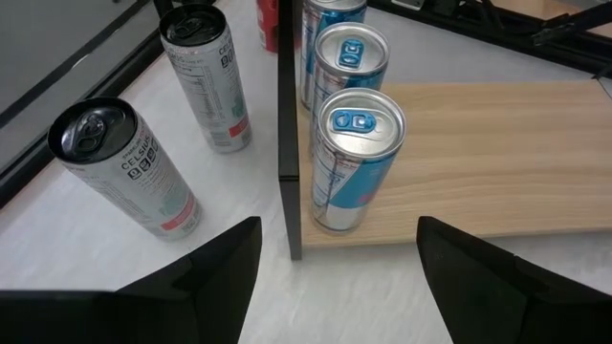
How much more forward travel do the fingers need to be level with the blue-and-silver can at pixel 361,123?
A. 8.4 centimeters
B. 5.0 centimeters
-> A
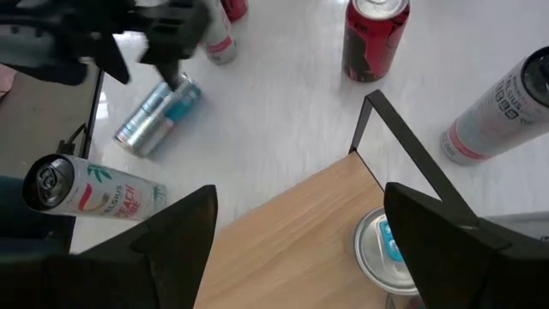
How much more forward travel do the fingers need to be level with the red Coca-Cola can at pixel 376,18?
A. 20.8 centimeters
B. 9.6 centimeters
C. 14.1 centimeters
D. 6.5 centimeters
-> A
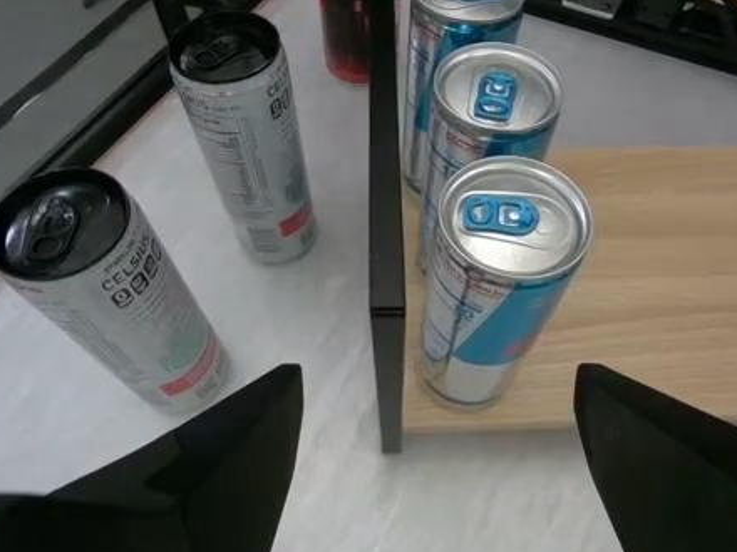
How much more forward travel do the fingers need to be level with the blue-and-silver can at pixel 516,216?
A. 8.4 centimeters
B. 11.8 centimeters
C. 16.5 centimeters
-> A
